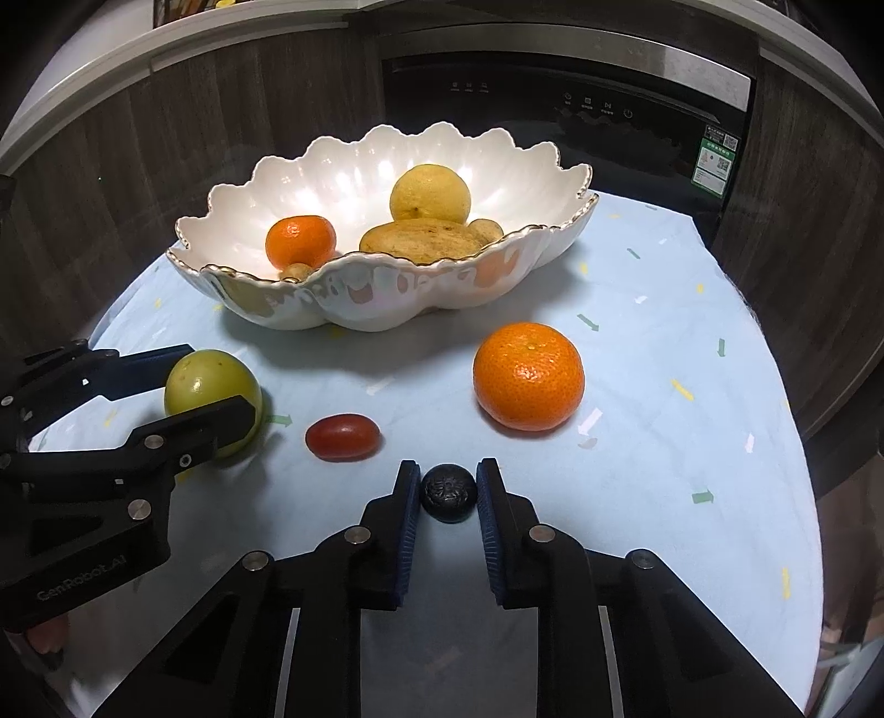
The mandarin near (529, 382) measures 4 centimeters across.
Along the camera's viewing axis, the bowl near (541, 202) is 21 centimeters out.
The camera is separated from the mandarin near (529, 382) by 12 centimeters.
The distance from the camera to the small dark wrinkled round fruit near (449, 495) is 11 centimeters.
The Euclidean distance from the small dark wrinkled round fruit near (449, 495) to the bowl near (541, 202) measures 21 centimeters.
